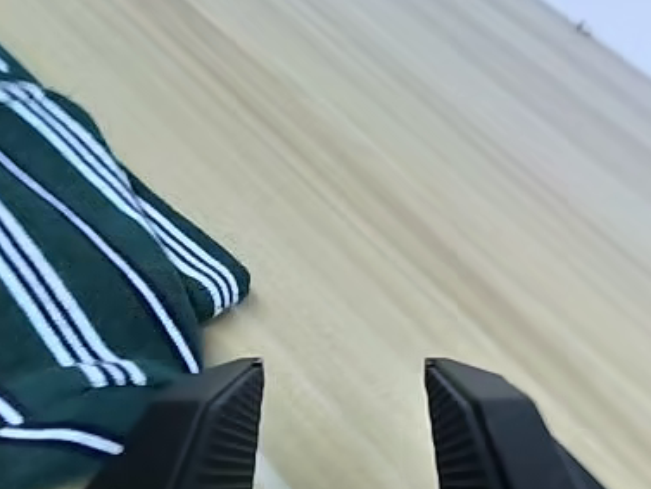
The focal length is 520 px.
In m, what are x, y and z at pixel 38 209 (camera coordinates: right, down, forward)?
(-0.084, -0.009, 0.161)

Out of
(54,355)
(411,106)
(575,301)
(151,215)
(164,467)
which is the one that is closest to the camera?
(164,467)

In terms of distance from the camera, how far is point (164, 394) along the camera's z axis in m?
0.078

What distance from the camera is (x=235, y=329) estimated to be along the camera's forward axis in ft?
0.541

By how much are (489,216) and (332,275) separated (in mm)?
113

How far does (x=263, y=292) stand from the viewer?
18.0cm

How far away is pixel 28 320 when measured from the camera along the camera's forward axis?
134mm

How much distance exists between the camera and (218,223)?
19.6 centimetres

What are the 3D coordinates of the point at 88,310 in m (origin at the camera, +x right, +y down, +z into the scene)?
(-0.064, 0.018, 0.143)

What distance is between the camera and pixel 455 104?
1.158 ft

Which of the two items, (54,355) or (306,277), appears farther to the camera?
(306,277)

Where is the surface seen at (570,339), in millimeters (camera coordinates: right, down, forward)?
(108, 41, 223)

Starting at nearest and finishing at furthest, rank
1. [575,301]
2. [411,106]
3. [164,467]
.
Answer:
[164,467] → [575,301] → [411,106]

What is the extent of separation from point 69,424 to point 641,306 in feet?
0.874

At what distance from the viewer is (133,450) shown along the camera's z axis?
0.214ft

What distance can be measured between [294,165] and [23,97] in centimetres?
10.3

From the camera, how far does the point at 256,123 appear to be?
10.00 inches

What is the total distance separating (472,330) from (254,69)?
0.175m

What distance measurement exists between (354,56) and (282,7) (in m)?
0.054

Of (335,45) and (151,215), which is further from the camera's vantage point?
(335,45)

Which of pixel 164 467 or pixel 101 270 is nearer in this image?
pixel 164 467

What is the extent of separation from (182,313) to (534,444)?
113mm

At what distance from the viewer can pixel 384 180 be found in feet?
0.850
